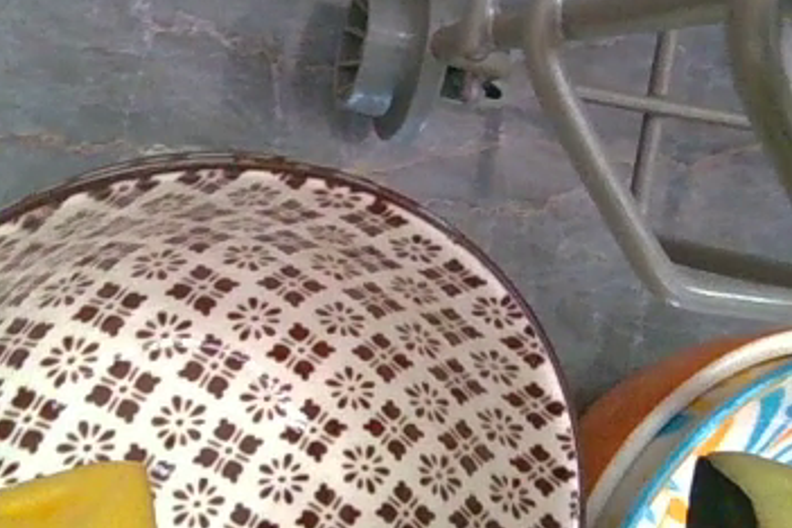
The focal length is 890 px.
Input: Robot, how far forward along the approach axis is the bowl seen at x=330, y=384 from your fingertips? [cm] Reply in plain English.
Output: The gripper's remaining advance to be level with the bowl seen at x=330, y=384 is 6.9 cm.
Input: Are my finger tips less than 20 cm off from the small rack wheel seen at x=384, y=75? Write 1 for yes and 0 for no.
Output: 1
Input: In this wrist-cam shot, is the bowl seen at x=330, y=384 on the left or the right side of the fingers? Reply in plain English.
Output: With the gripper as reference, the bowl seen at x=330, y=384 sits to the left.
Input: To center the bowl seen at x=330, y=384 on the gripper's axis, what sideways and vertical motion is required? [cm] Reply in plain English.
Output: The sideways and vertical offset from the gripper's axis to the bowl seen at x=330, y=384 is 1.7 cm left and 4.1 cm down.
